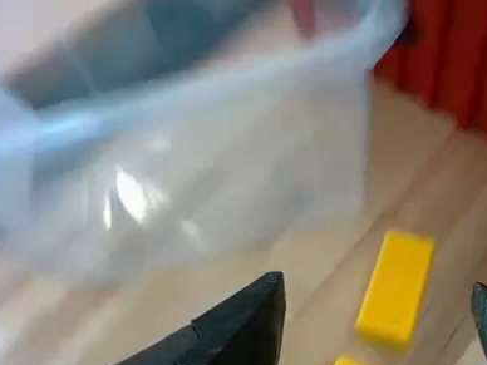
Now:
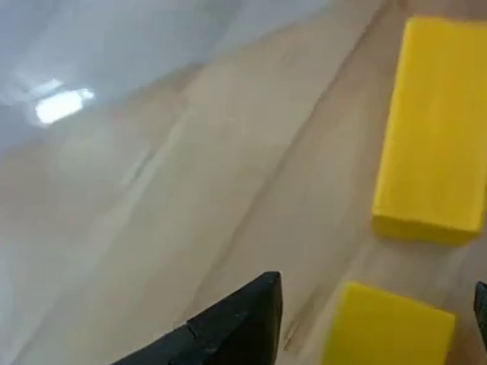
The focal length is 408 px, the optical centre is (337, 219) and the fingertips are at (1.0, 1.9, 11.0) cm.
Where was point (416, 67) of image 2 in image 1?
[387, 256]
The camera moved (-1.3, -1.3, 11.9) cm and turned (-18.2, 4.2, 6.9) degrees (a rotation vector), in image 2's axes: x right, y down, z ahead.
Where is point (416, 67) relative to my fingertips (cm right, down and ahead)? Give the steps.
Match in image 1: (387, 256)
Lens distortion: small
Without the rotation = (387, 256) rotated by (18.2, -4.2, -6.9) degrees = (354, 120)
Disparity in x = 354 - 416 = -62 px
Pixels from centre = 354 - 337 = 17 px
Depth = (focal length × move right - pixels from centre × move ahead) / disparity = (408 × (-1.3) - 17 × 11.9) / (-62) = (-530.4 - 202.3) / (-62) = -732.7 / (-62) = 11.8 cm
Right of the camera = (x - centre x) × depth / focal length = (416 - 337) × 11.8 / 408 = 2.3 cm
Down from the camera = (y - centre y) × depth / focal length = (67 - 219) × 11.8 / 408 = -4.4 cm
Offset = (right, down, depth) - fingertips = (2.3, -4.4, 11.8) - (1.0, 1.9, 11.0) = (1.3, -6.3, 0.8) cm
Between the fingers? no
